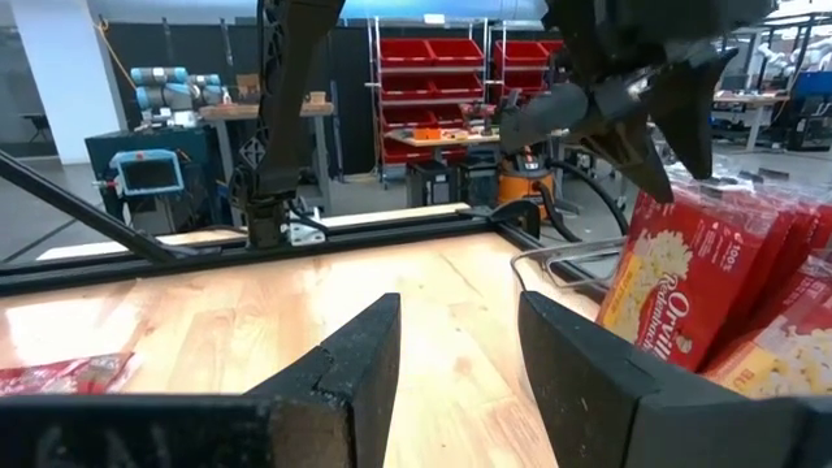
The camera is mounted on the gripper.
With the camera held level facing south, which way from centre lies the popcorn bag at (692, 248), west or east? west
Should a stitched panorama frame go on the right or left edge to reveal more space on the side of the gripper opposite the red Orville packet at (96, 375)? right
